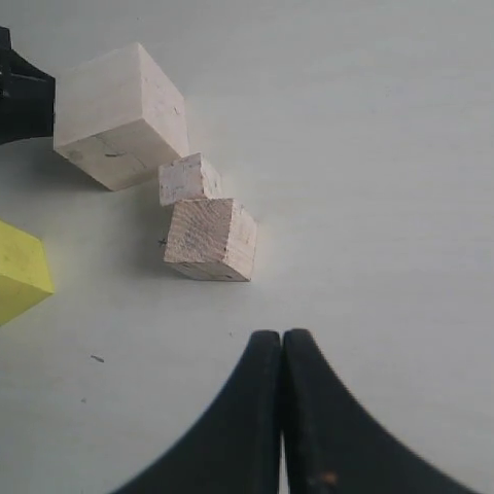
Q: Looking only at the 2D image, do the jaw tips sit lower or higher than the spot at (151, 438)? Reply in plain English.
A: The jaw tips are higher in the 2D image.
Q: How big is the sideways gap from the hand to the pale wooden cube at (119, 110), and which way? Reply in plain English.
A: Estimate: 116 millimetres left.
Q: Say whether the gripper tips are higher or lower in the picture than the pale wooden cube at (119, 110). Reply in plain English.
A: In the picture, the gripper tips appear lower than the pale wooden cube at (119, 110).
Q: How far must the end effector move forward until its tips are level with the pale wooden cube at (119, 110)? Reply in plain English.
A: 295 millimetres from the fingertips.
